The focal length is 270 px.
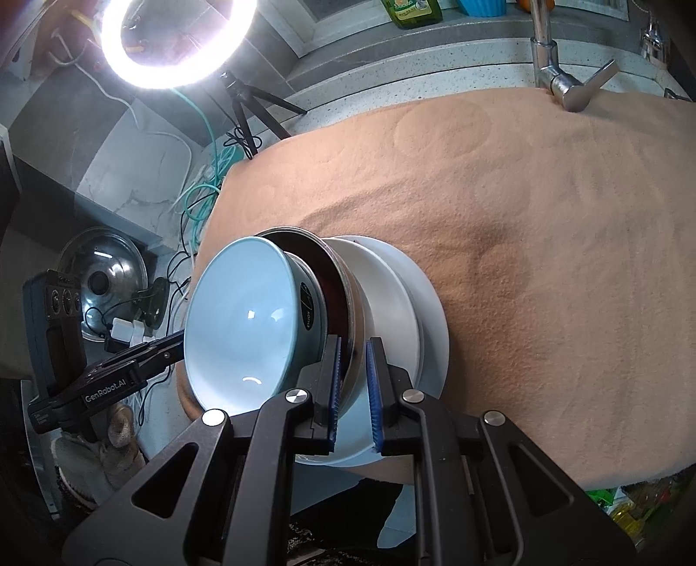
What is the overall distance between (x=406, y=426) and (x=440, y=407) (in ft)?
0.040

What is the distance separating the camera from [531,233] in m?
0.185

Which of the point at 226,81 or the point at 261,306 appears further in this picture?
the point at 226,81

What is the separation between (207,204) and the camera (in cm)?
52.4

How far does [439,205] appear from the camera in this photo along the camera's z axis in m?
0.234

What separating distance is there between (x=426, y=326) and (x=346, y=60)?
473 millimetres

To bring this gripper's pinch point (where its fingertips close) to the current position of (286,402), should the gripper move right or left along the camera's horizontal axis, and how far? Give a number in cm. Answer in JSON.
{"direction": "left", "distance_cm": 2.0}

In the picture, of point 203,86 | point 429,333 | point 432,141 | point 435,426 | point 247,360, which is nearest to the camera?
point 435,426

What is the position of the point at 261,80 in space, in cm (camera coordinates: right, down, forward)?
(-18.1, -40.4, 42.4)

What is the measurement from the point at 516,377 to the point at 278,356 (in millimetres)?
167

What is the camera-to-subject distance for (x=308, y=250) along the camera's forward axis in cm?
15.5

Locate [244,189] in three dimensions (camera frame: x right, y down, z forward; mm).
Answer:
(-179, -148, 418)

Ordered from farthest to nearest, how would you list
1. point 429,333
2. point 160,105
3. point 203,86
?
point 160,105
point 203,86
point 429,333

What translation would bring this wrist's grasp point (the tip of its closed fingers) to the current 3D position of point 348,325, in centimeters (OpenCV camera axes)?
(-0.2, -1.3, -0.5)

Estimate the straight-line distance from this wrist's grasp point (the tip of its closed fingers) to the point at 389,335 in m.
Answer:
0.042

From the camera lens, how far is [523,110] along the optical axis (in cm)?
21.6

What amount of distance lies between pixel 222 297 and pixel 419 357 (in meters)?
0.132

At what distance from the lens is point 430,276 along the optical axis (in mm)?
219

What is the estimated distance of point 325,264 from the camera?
0.146m

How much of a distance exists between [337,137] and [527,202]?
10.49 inches

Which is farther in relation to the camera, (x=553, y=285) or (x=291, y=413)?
(x=553, y=285)

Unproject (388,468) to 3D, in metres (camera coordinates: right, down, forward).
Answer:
(0.033, 0.163, 0.183)

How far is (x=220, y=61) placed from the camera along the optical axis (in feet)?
0.929

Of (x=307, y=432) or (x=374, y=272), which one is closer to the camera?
(x=307, y=432)

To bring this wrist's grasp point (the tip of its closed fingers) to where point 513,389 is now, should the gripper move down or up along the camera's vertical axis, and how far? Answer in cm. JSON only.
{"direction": "down", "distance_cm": 4.7}

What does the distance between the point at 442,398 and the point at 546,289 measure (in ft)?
0.384

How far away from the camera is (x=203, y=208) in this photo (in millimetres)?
559
